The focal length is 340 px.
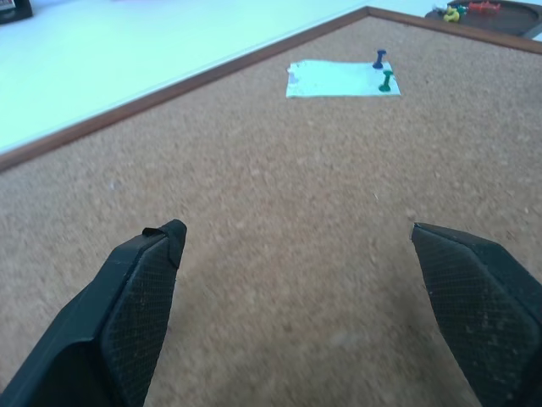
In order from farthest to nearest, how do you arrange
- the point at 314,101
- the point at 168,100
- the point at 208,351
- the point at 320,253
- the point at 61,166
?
the point at 168,100 → the point at 314,101 → the point at 61,166 → the point at 320,253 → the point at 208,351

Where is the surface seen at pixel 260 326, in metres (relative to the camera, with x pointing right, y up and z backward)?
(-0.004, -0.042, -0.116)

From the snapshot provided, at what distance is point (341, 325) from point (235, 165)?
0.10m

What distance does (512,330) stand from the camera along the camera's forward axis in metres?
0.06

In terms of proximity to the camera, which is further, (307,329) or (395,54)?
(395,54)

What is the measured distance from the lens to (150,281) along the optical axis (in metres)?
0.08

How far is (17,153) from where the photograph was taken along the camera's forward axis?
20.6 cm

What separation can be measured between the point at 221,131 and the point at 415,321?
0.15 metres

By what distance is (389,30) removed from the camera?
1.000ft

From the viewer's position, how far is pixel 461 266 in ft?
0.26

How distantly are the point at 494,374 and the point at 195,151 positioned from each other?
169mm

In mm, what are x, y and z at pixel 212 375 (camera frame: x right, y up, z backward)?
(-19, -54, -106)

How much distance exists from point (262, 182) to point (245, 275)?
5.5 cm

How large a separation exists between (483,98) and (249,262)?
0.598ft

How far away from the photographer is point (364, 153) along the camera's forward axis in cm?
17.9

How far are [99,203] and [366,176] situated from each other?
13.5 cm

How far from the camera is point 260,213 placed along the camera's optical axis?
15.4 cm

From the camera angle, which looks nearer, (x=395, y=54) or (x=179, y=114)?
(x=179, y=114)

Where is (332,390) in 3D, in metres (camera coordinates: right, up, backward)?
(0.018, -0.055, -0.100)

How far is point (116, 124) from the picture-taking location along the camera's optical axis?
22.7 cm

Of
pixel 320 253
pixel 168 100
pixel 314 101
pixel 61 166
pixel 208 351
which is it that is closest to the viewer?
pixel 208 351

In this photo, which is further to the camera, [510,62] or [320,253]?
[510,62]

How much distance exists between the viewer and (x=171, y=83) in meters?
0.29
